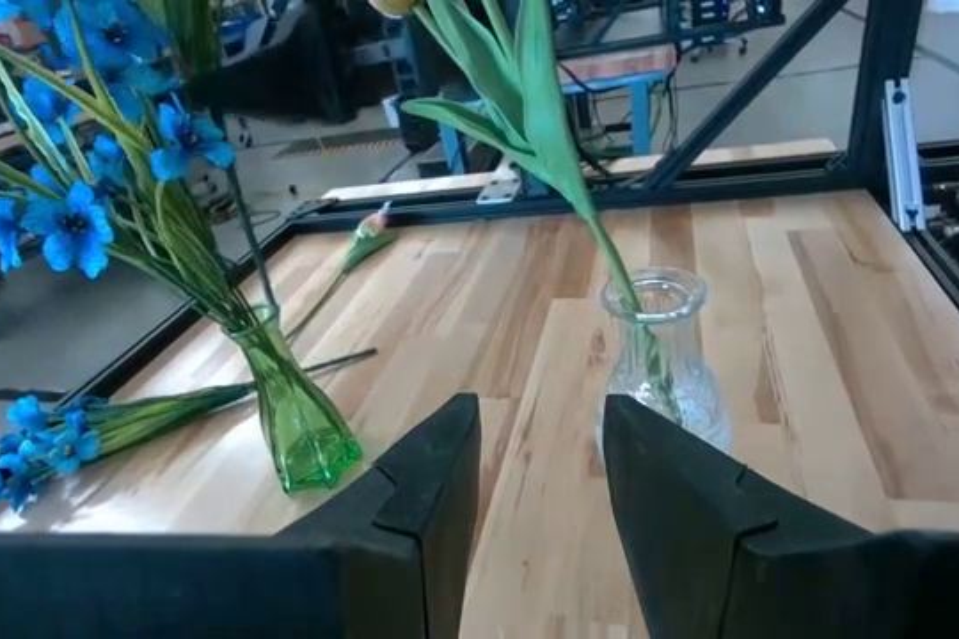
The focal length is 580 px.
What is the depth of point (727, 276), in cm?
53.9
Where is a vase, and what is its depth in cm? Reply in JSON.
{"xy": [663, 375], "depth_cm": 29.0}
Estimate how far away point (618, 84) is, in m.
1.77
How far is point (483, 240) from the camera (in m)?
0.71
